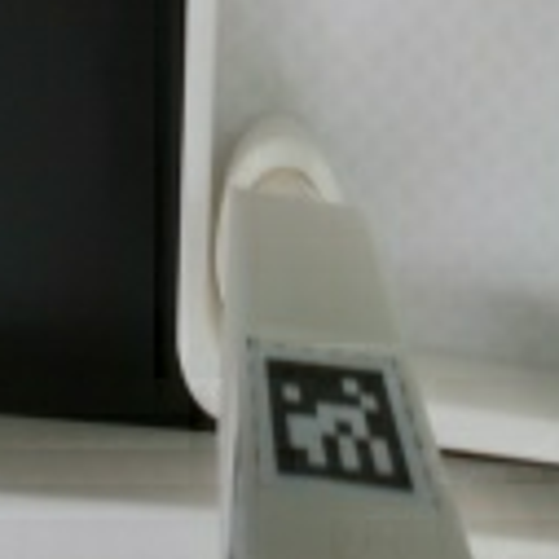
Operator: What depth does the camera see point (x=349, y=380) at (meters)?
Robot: 0.114 m
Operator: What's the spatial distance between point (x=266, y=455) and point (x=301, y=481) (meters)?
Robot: 0.006 m
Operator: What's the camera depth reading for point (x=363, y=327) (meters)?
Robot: 0.124 m
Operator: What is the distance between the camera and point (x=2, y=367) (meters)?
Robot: 0.203 m
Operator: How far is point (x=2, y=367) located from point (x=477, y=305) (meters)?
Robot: 0.140 m
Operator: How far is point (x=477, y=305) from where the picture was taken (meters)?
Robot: 0.207 m
